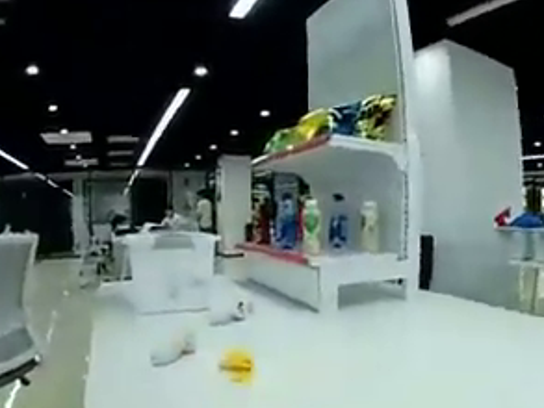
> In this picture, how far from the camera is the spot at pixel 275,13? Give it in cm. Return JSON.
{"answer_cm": 326.6}
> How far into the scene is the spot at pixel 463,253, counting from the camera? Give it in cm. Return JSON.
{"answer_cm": 279.2}
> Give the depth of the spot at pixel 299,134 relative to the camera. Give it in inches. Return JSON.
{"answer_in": 58.4}
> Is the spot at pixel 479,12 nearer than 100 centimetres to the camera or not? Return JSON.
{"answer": false}
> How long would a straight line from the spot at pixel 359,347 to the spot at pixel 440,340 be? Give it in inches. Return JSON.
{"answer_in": 8.3}
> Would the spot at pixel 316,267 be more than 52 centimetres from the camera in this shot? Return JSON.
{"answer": true}
